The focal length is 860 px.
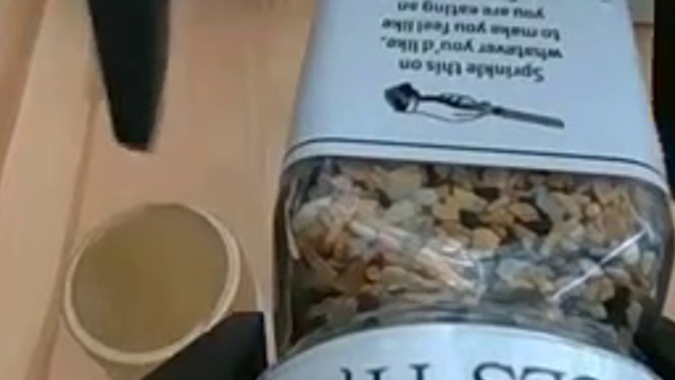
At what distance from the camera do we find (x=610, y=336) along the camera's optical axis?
0.261ft

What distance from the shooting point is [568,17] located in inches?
4.06

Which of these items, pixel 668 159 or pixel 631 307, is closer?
pixel 631 307

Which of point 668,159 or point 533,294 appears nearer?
point 533,294

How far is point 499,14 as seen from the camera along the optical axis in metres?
0.103

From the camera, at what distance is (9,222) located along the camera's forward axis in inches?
16.99

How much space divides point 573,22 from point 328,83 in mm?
31

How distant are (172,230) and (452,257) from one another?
20.9cm

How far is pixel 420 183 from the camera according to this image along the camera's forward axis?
86mm

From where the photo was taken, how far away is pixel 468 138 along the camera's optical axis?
0.292 ft

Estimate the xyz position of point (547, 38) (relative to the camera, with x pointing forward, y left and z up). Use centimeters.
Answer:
(10.0, -2.5, 1.8)

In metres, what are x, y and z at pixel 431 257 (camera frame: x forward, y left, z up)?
(0.081, -0.009, -0.006)

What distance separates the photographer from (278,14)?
1.604 feet

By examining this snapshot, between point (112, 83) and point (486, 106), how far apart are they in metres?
0.044

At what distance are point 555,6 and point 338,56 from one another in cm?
2.8

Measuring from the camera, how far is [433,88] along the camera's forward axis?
94mm

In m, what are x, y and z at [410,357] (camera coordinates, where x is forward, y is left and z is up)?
(0.071, -0.006, -0.014)

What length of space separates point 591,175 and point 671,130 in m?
0.041

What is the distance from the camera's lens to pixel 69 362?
15.02 inches

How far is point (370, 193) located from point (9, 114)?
433mm
